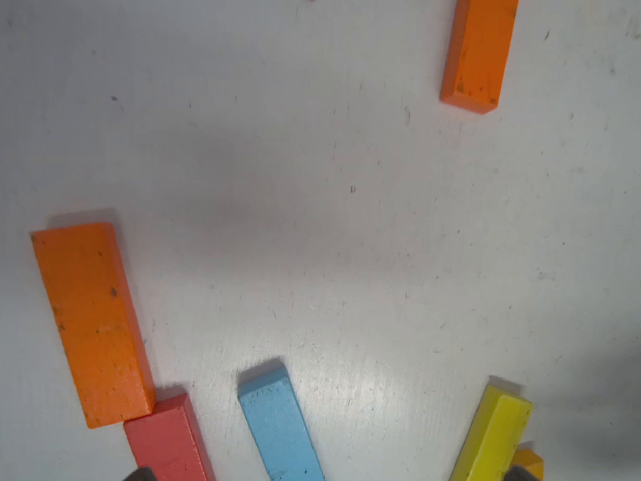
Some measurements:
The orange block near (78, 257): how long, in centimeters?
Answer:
9.0
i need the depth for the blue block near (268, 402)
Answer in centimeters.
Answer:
18.9
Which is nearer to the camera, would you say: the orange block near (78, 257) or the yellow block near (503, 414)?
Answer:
orange block
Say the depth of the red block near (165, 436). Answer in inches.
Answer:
7.1
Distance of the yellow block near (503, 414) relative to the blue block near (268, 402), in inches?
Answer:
6.1
